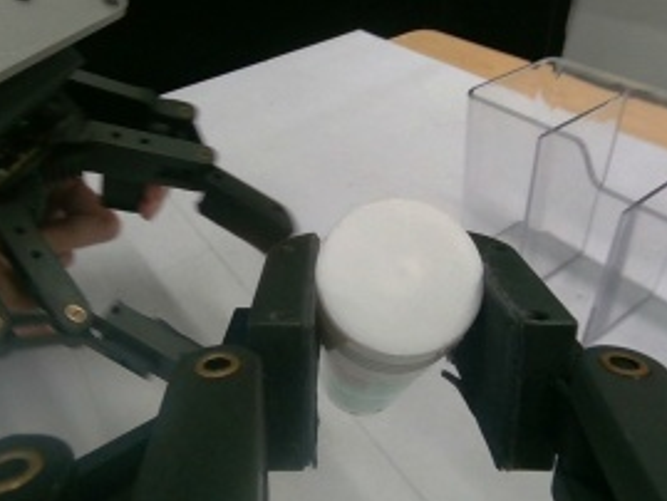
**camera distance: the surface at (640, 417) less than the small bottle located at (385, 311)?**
Yes.

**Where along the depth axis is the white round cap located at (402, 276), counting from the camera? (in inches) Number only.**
3.5

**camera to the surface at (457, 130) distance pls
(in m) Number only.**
0.421

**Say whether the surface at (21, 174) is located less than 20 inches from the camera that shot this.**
Yes.

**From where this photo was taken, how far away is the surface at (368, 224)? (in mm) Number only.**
92

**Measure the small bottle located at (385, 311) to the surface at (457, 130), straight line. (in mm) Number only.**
362

